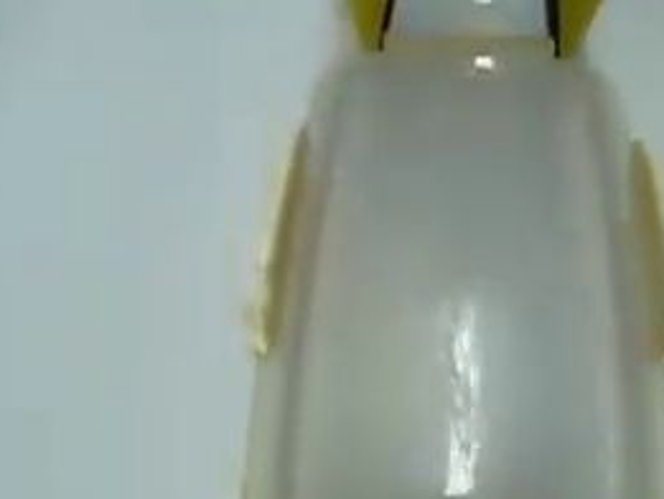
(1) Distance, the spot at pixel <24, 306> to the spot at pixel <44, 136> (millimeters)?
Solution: About 92 mm apart.
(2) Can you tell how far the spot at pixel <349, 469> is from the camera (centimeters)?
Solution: About 12.3 cm from the camera.
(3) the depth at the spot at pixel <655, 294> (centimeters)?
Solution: 13.0 cm or so.
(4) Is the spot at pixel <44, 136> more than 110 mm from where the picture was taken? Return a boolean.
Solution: True
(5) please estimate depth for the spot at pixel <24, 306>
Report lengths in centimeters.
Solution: Close to 17.9 cm.
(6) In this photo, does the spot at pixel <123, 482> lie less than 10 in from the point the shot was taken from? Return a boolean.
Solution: True
